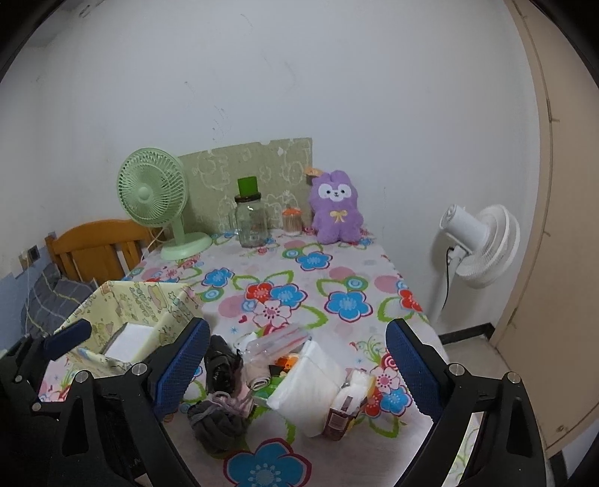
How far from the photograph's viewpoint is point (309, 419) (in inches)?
7.06

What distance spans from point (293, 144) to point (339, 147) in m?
0.14

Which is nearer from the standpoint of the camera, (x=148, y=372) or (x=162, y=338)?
(x=148, y=372)

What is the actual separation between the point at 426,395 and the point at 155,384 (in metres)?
0.10

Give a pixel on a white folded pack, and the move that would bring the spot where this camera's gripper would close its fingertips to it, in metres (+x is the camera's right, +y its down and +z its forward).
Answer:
(310, 381), offset (0.011, 0.081, 0.064)

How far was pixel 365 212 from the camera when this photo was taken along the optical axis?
2.372 ft

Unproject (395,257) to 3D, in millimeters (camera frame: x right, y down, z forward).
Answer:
(359, 4, 795)

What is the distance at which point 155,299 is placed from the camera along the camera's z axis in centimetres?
30.1

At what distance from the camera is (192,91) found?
21.32 inches

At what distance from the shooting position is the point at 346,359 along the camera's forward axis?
0.910 feet

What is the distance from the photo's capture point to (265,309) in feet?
1.26

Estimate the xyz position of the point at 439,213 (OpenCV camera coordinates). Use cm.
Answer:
(51.5, -15.6, 71.4)

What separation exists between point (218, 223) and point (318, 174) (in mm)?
372

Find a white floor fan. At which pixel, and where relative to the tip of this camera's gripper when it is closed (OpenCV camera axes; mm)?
[479, 247], offset (556, -66, 419)

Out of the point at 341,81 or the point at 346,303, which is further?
the point at 341,81

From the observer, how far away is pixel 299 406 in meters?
0.18

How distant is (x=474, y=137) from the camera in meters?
0.57

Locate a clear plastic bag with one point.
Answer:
[277,343]

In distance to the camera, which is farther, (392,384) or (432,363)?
(392,384)

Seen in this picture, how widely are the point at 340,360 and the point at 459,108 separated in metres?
0.87
